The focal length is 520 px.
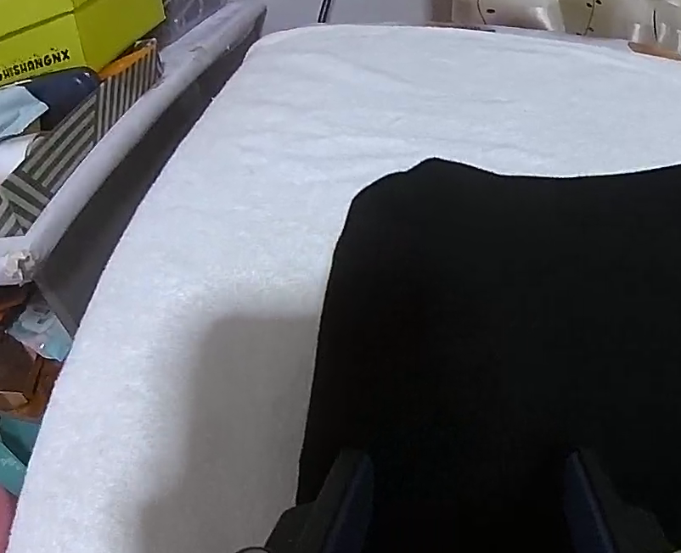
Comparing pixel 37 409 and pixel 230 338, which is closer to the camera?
pixel 230 338

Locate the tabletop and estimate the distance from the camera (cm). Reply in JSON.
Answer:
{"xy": [474, 118], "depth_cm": 29.5}

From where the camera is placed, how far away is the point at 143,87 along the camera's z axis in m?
0.404

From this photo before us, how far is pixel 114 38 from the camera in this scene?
37.9cm

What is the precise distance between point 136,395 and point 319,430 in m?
0.080

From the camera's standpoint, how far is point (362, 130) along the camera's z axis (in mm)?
291

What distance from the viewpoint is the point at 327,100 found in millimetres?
323

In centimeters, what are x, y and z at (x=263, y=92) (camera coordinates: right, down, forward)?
(-5.7, -12.6, 34.3)

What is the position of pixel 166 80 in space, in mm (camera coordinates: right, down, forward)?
(-161, -173, 425)

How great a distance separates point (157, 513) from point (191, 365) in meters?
0.056

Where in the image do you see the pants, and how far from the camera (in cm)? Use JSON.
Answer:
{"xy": [559, 355], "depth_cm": 14.7}

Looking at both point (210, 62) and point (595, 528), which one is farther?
point (210, 62)

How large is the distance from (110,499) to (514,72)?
35.5 centimetres

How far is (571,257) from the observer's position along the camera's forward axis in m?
0.174

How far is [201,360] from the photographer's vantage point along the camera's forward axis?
18.6 centimetres

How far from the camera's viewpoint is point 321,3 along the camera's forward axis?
0.604m

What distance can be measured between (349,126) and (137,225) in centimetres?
13.0

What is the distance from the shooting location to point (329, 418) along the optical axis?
0.140 metres

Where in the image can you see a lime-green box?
(32, 33)

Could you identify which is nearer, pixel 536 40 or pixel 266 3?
pixel 536 40
